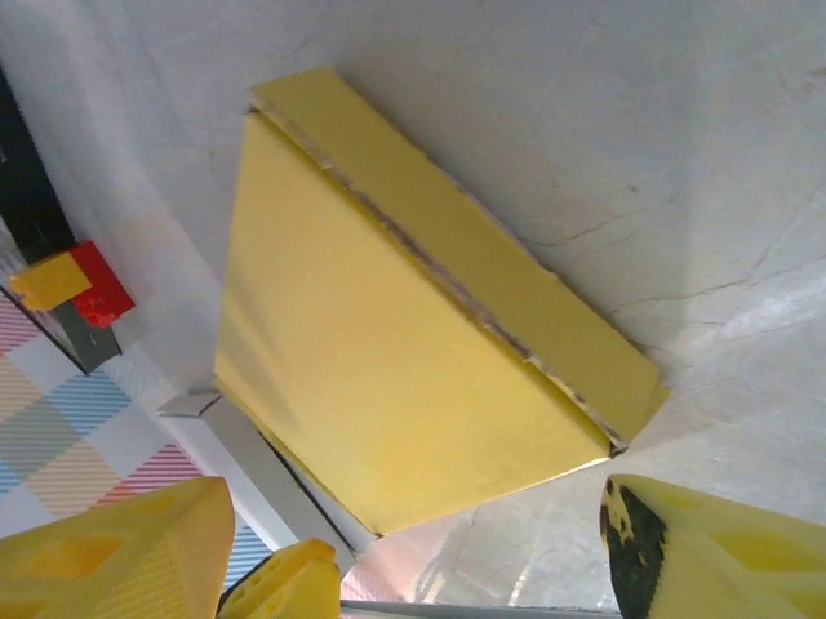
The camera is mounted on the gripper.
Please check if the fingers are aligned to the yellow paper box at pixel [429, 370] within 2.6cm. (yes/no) yes
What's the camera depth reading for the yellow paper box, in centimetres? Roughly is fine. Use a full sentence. As far as I can tell, the yellow paper box is 15cm from the camera.
